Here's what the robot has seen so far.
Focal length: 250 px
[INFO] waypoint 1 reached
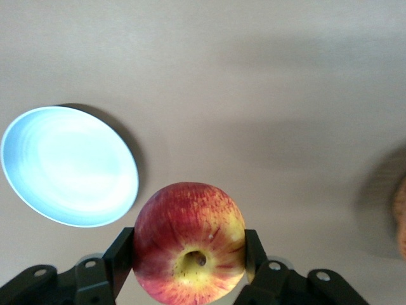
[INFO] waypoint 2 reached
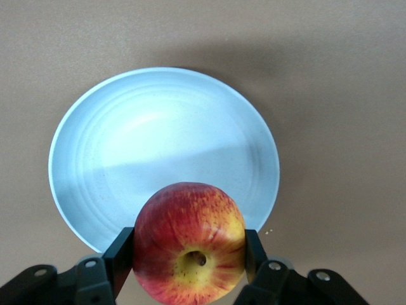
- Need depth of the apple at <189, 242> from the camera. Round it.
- About 13 centimeters.
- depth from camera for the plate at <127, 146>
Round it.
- About 22 centimeters.
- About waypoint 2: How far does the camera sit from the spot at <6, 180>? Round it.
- About 23 centimeters.
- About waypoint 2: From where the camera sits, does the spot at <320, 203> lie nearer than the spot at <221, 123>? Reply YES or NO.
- NO.
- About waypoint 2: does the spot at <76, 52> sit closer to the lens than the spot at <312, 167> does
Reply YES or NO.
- YES.
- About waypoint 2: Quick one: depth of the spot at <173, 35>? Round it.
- About 20 centimeters.
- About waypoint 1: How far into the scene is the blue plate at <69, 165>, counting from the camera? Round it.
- About 38 centimeters.
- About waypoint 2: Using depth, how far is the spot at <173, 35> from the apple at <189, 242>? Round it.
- About 16 centimeters.
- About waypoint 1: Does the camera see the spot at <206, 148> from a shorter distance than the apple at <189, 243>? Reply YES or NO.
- NO.
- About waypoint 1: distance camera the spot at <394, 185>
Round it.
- About 38 centimeters.
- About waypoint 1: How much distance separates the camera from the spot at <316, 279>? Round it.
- About 10 centimeters.
